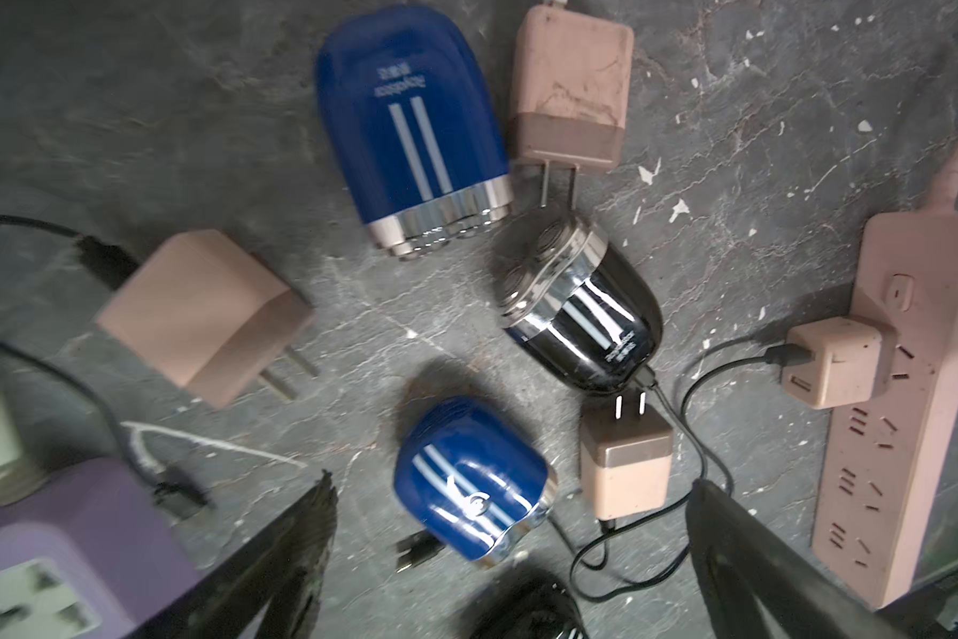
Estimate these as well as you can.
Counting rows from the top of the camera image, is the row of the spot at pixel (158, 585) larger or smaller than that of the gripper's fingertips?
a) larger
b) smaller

a

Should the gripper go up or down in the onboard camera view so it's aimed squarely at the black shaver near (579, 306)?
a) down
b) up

b

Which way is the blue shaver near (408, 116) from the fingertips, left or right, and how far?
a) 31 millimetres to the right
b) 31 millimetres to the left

b

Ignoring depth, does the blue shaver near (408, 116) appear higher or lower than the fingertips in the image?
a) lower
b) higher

b

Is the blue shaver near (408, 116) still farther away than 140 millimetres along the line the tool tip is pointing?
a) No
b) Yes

a

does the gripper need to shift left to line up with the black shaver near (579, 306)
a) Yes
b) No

b

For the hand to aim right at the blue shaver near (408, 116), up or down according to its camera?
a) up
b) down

a

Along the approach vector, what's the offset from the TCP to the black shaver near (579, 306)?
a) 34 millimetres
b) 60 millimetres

b

